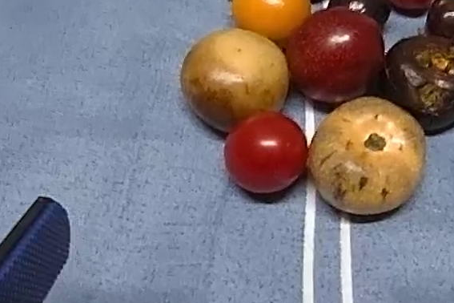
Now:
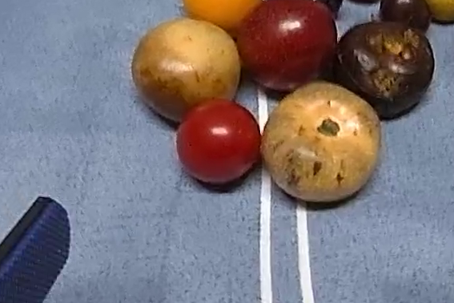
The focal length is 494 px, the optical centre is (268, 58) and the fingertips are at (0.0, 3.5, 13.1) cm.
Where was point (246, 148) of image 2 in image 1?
[293, 160]
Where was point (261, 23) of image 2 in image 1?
[310, 36]
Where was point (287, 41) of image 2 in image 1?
[335, 54]
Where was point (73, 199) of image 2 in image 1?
[118, 205]
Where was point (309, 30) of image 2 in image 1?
[358, 43]
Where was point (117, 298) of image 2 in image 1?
out of view
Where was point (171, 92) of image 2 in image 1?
[220, 103]
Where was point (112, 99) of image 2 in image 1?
[160, 107]
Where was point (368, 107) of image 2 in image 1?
[414, 122]
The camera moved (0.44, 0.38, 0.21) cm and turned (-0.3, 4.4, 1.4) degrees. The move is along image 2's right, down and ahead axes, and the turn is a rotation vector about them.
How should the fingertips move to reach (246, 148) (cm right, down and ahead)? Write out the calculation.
Same point in image 1: (293, 160)
Lens distortion: too large to triangulate
Depth by eye ≈ 17.1 cm
Right of the camera = (x − centre x) × depth ÷ focal length = (246 − 268) × 17.1 ÷ 494 = -0.8 cm
Down from the camera = (y − centre y) × depth ÷ focal length = (148 − 58) × 17.1 ÷ 494 = 3.1 cm
Offset = (right, down, depth) − fingertips = (-0.8, 3.1, 17.1) − (0.0, 3.5, 13.1) = (-0.8, -0.4, 4.0) cm
Between the fingers? no
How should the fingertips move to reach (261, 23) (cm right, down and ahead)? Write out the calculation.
Same point in image 1: (310, 36)
Lens distortion: too large to triangulate
Depth by eye ≈ 19.9 cm
Right of the camera = (x − centre x) × depth ÷ focal length = (261 − 268) × 19.9 ÷ 494 = -0.3 cm
Down from the camera = (y − centre y) × depth ÷ focal length = (23 − 58) × 19.9 ÷ 494 = -1.4 cm
Offset = (right, down, depth) − fingertips = (-0.3, -1.4, 19.9) − (0.0, 3.5, 13.1) = (-0.3, -4.9, 6.8) cm
Between the fingers? no
